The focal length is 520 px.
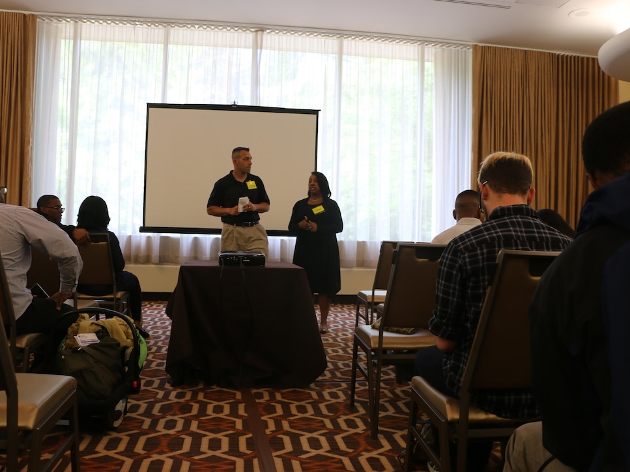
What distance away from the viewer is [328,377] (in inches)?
129

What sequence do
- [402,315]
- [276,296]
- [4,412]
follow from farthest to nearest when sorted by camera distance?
[276,296]
[402,315]
[4,412]

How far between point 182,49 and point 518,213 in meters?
5.62

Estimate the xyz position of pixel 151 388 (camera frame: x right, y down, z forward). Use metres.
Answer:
(-0.92, 0.86, 2.95)

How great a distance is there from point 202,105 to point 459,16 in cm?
313

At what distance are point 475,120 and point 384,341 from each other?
16.5 feet

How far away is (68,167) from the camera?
6175 mm

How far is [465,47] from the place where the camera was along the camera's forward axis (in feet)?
22.0

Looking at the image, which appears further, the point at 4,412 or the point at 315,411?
the point at 315,411

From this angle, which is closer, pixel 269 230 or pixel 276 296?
pixel 276 296

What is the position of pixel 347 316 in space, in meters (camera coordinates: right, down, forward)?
(0.36, 0.88, 5.65)

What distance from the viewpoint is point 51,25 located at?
20.3ft

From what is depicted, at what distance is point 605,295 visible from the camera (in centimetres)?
72

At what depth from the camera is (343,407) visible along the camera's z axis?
2.72 meters

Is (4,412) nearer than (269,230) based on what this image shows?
Yes

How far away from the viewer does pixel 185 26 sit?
6.22m

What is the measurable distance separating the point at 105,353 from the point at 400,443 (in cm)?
135

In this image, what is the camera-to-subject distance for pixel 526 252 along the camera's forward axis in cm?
138

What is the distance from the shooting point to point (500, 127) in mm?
6715

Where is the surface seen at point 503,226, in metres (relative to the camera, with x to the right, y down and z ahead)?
(0.56, -0.03, 1.55)

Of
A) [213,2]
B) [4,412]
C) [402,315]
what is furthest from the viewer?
[213,2]

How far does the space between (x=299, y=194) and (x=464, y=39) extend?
2.92 meters

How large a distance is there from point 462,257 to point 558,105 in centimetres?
628
